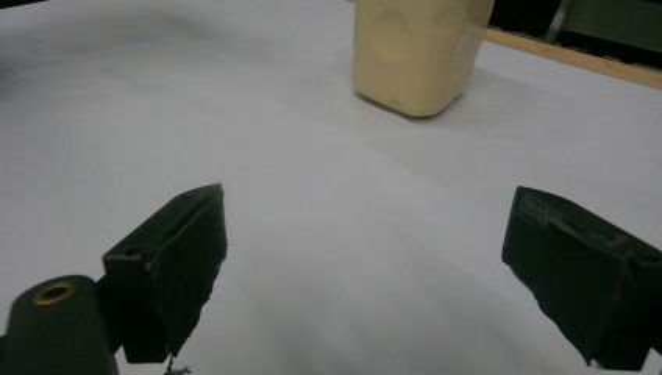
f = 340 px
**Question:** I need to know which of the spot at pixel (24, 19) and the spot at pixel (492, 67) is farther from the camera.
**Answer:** In terms of distance to the camera, between the spot at pixel (24, 19) and the spot at pixel (492, 67) the larger belongs to the spot at pixel (24, 19).

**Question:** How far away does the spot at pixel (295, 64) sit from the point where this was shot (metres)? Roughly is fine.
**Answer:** The z-distance from the camera to the spot at pixel (295, 64) is 0.34 m.

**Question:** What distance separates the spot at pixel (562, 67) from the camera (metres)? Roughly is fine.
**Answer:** Looking through the camera, the spot at pixel (562, 67) is about 0.34 m away.

